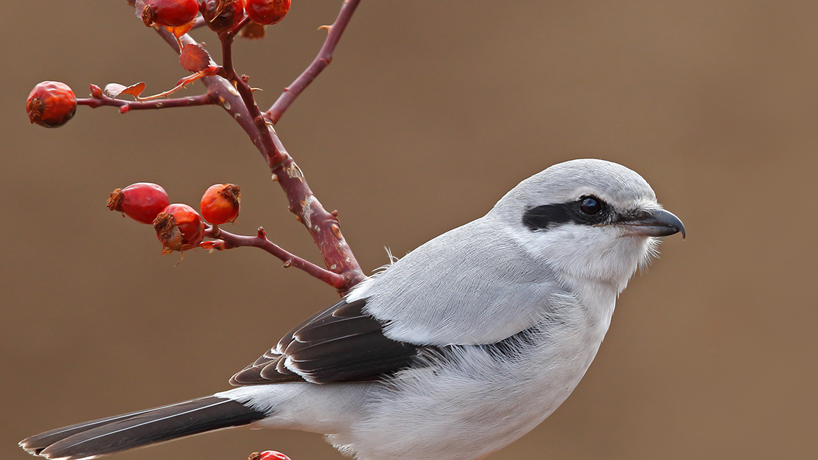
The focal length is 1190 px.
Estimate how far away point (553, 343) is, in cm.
38.8
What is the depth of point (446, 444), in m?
0.381
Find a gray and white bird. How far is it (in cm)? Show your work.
Position in the image: (438, 341)
Opposite edges: (36, 455), (682, 228)
Size in pixels = √((682 - 36)² + (455 - 228)²) = 685 px
Actual size ≈ 22.5 cm
Distance = focal length · actual size / size in pixels = 1190 · 22.5 / 685 = 39.1 cm
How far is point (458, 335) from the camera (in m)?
0.393
